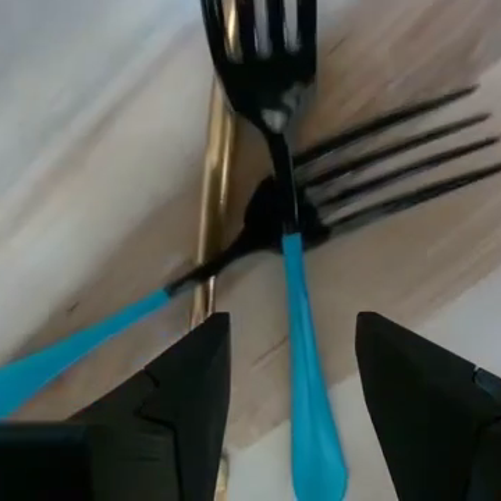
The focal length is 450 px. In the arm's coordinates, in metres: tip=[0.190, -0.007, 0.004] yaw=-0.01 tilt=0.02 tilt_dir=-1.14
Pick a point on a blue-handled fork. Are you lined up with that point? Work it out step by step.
Blue-handled fork: at (299, 365)
Where the gripper would land: (291, 312)
Gap right in the picture ~ 0.002 m
Gap up in the picture ~ -0.017 m
Picture right, in the arm's axes = (cos(yaw), sin(yaw)) = (cos(-0.01), sin(-0.01)) = (1.000, -0.010)
Picture up, in the arm's axes = (-sin(yaw), cos(yaw)) = (0.010, 1.000)
Move = gap right * picture right + gap up * picture up = 0.002 * (1.000, -0.010) + (-0.017) * (0.010, 1.000) = (0.002, -0.017) m
Goal = tip + move = (0.190, -0.007) + (0.002, -0.017) = (0.192, -0.024) m
Length of the move = sqrt(0.002**2 + (-0.017)**2) = 0.017 m
Lined up (within 0.02 m)? 0.017 < 0.02, so yes
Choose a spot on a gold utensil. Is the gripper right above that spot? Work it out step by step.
Gold utensil: at (212, 181)
Where the gripper would land: (291, 312)
Gap right in the picture ~ -0.020 m
Gap up in the picture ~ 0.035 m
Picture right, in the arm's axes = (cos(yaw), sin(yaw)) = (cos(-0.01), sin(-0.01)) = (1.000, -0.010)
Picture up, in the arm's axes = (-sin(yaw), cos(yaw)) = (0.010, 1.000)
Move = gap right * picture right + gap up * picture up = -0.020 * (1.000, -0.010) + 0.035 * (0.010, 1.000) = (-0.020, 0.035) m
Goal = tip + move = (0.190, -0.007) + (-0.020, 0.035) = (0.170, 0.028) m
Length of the move = sqrt((-0.020)**2 + 0.035**2) = 0.040 m
Lined up (within 0.02 m)? 0.040 >= 0.02, so no
